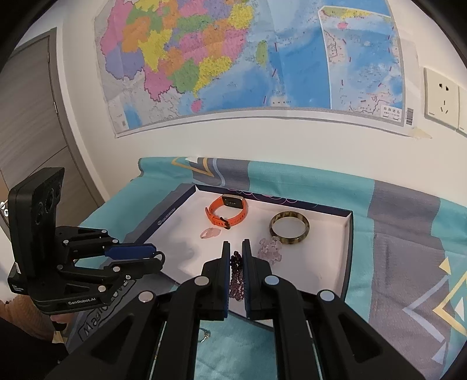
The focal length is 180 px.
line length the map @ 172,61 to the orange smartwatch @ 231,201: 0.351 m
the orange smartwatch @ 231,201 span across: 0.068 m
